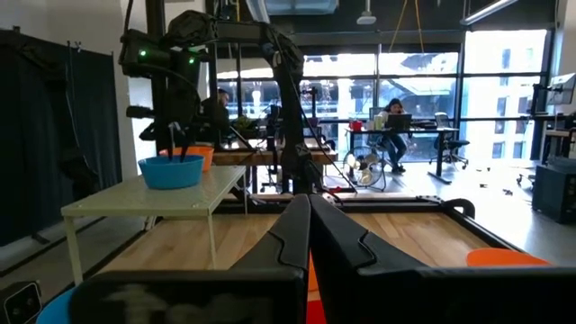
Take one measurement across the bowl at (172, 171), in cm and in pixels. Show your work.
Physical span ≈ 10.7 cm
Edge pixels: (141, 173), (202, 171)
Apparent span = √((202 − 141)² + (173 − 171)²) = 61 px
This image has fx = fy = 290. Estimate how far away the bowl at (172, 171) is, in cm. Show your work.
Depth = focal length × physical span / apparent span = 290 × 10.7 / 61 = 50.9 cm
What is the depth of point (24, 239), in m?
2.540
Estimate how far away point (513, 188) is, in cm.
380.6
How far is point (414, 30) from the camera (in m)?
4.207
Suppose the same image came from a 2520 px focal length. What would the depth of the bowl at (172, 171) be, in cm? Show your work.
Depth = focal length × physical span / apparent span = 2520 × 10.7 / 61 = 442.0 cm
